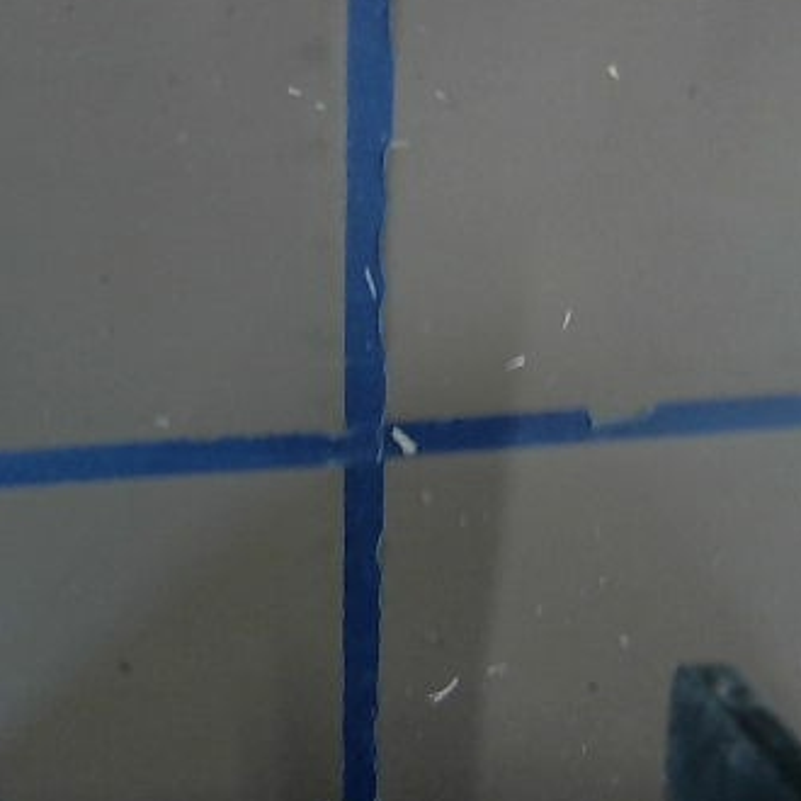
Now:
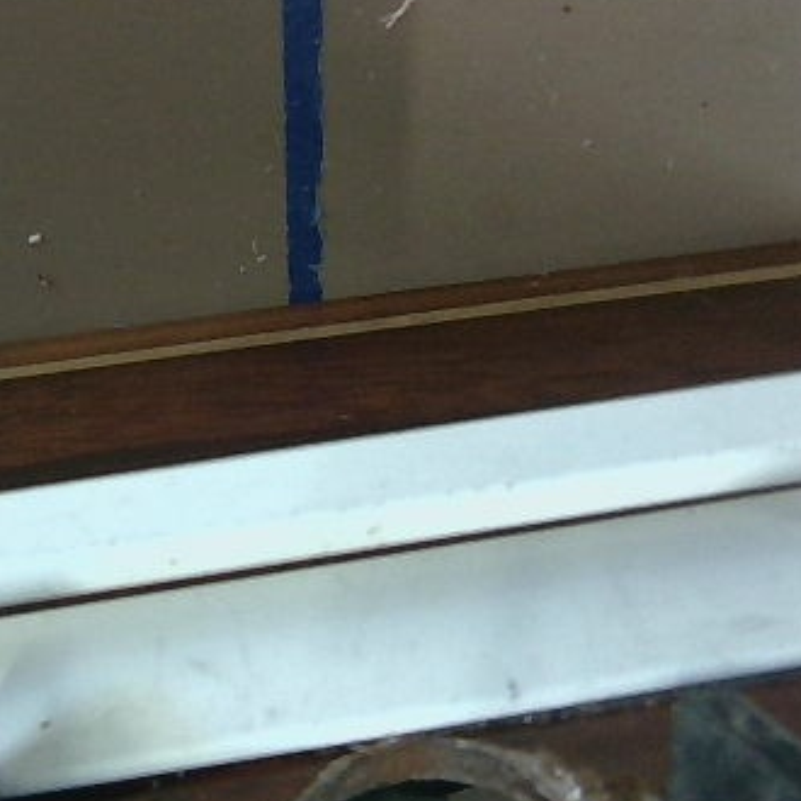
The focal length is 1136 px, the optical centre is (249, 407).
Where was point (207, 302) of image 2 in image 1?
out of view
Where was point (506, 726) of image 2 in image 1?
out of view
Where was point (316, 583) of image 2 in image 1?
out of view
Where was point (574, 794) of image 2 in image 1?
out of view
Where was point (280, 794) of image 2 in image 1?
out of view
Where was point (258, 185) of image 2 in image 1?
out of view
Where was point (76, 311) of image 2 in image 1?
out of view
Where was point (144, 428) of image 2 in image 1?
out of view
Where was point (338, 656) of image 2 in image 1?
out of view
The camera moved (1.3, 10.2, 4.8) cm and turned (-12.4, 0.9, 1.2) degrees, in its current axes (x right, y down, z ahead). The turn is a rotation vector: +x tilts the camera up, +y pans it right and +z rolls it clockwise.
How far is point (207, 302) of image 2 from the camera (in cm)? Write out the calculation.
Match in image 1: out of view, so can't triangulate
Depth ≈ 31.5 cm
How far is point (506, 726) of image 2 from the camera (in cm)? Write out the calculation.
Match in image 1: out of view, so can't triangulate
Depth ≈ 17.0 cm
